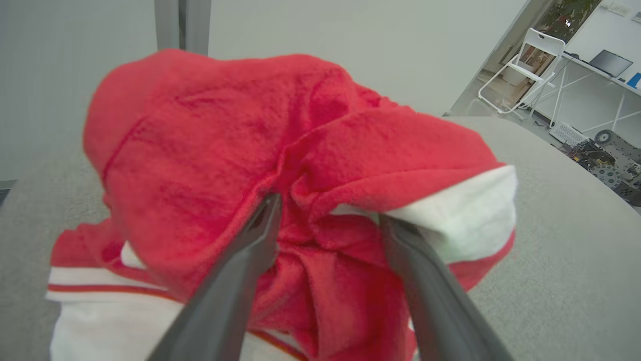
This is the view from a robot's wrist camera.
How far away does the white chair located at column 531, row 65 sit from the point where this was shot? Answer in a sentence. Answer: Seen from the camera, the white chair located at column 531, row 65 lies at a depth of 2.664 meters.
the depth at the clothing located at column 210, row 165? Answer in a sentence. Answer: Along the camera's viewing axis, the clothing located at column 210, row 165 is 0.090 meters out.
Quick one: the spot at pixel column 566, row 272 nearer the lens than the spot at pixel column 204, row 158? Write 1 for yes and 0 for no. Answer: 0
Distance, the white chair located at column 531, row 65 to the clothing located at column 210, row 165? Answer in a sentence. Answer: The white chair located at column 531, row 65 and the clothing located at column 210, row 165 are 3.747 meters apart.
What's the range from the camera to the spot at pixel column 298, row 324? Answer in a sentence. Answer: The camera is separated from the spot at pixel column 298, row 324 by 0.102 meters.
